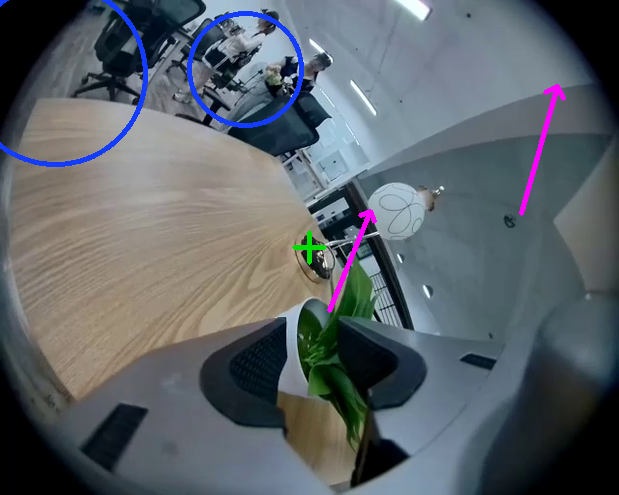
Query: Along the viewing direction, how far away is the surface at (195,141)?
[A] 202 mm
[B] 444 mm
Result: A
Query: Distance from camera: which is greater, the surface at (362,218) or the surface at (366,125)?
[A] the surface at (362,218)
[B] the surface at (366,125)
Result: B
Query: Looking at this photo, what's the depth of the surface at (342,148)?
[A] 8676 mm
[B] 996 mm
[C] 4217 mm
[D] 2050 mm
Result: C
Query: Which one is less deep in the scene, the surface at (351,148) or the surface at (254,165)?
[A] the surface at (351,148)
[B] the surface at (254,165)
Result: B
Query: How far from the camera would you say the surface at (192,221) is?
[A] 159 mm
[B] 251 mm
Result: A
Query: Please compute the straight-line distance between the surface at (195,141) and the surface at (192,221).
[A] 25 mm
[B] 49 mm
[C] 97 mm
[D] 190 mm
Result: D
